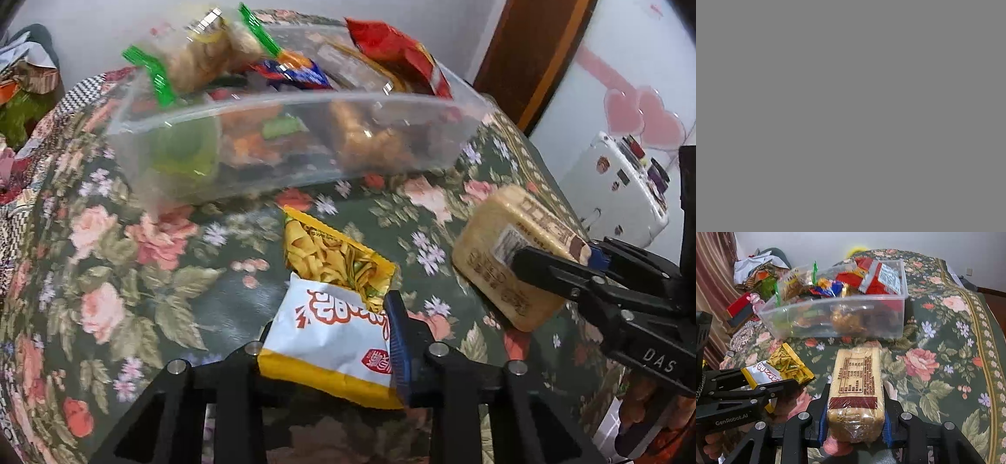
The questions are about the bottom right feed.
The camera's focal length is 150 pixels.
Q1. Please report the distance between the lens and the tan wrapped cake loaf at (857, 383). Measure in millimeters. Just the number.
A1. 103

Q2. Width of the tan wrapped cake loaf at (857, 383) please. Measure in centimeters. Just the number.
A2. 3.6

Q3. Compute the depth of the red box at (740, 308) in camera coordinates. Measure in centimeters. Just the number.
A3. 89.5

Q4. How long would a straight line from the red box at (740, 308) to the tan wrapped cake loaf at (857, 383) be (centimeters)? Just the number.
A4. 129.4

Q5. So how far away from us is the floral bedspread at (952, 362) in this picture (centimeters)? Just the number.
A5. 15.5

